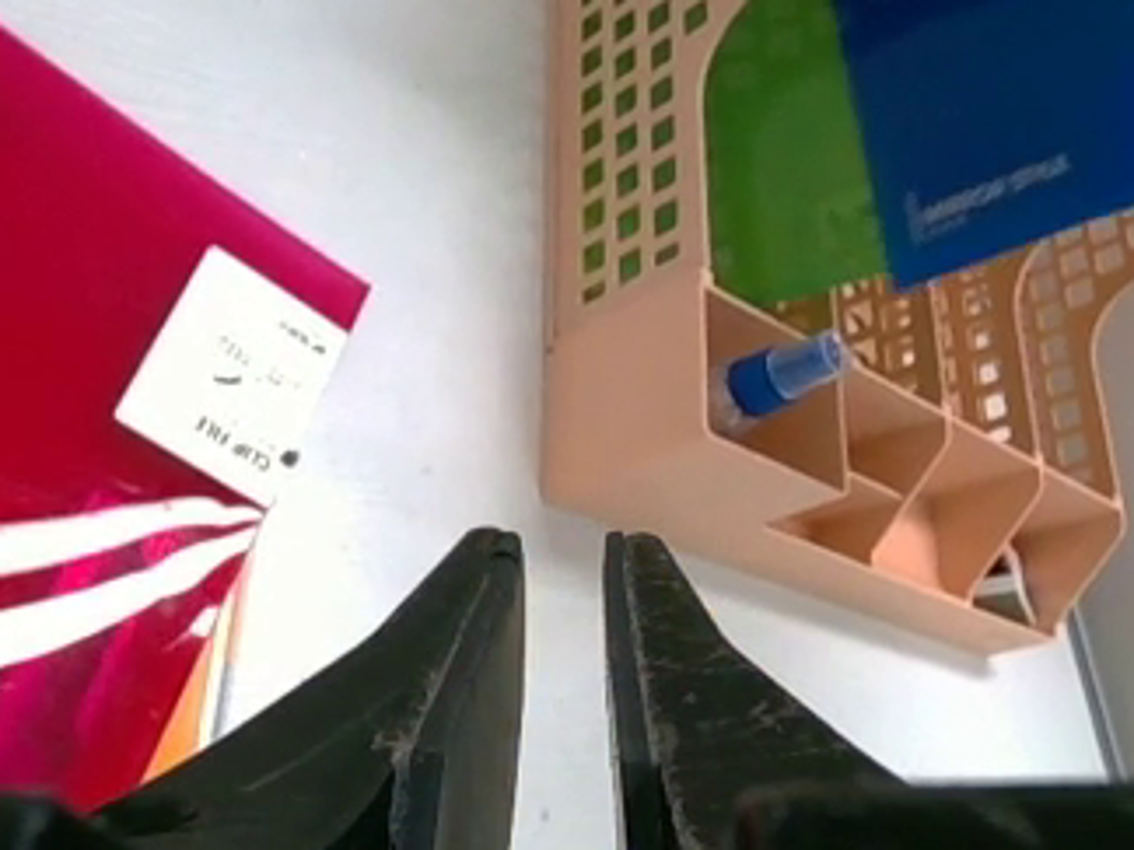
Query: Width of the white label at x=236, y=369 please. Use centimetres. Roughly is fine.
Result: around 5 cm
